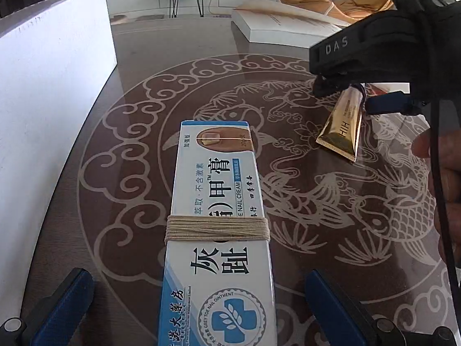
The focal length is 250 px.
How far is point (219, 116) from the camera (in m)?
0.19
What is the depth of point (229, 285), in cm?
8.9
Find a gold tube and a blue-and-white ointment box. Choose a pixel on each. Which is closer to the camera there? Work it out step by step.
Gold tube: pixel (343, 127), depth ≈ 17.2 cm
Blue-and-white ointment box: pixel (219, 259), depth ≈ 9.5 cm
Comparison: 9.5 < 17.2
Closer: blue-and-white ointment box
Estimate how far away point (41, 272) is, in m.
0.12
